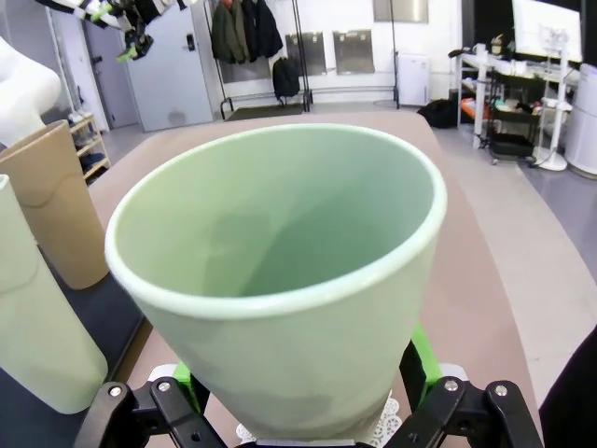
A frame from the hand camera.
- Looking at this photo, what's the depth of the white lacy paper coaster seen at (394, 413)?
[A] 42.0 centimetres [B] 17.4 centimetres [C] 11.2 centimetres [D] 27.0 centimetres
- [B] 17.4 centimetres
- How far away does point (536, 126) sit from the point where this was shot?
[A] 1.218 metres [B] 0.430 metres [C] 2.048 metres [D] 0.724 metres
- [C] 2.048 metres
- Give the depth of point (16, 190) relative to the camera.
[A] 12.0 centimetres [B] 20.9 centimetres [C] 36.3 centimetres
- [B] 20.9 centimetres
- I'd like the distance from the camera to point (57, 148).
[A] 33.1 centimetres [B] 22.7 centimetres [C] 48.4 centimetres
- [B] 22.7 centimetres
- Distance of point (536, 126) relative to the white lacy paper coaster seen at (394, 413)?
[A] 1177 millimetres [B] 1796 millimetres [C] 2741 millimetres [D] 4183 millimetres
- [C] 2741 millimetres
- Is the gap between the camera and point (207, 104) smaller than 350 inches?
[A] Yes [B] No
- [A] Yes
